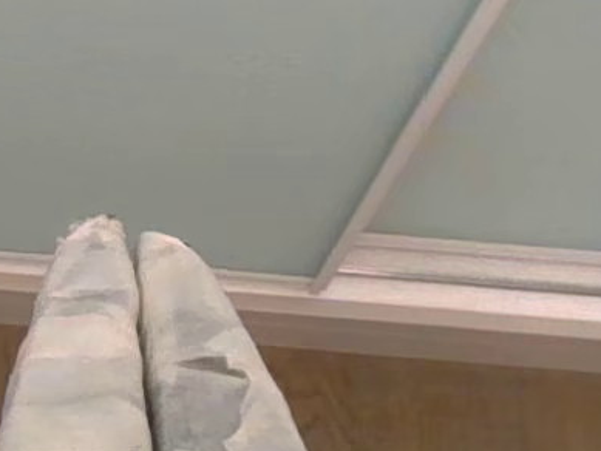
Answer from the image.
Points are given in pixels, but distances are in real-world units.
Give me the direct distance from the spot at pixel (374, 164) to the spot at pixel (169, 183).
12.9 centimetres

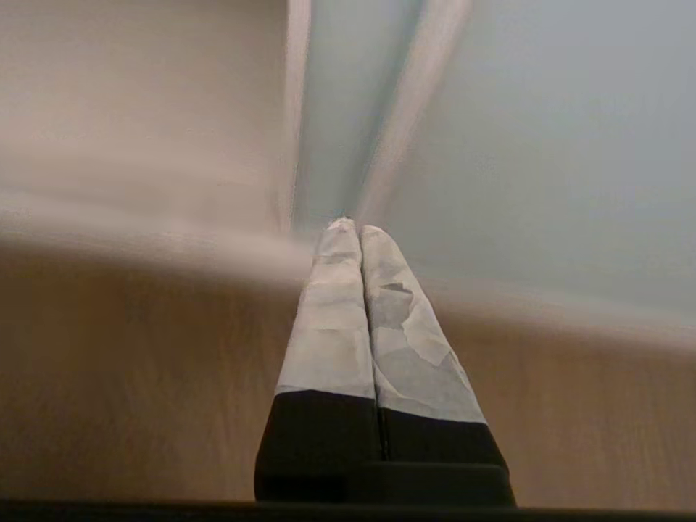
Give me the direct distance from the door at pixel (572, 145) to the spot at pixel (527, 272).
27.2 centimetres

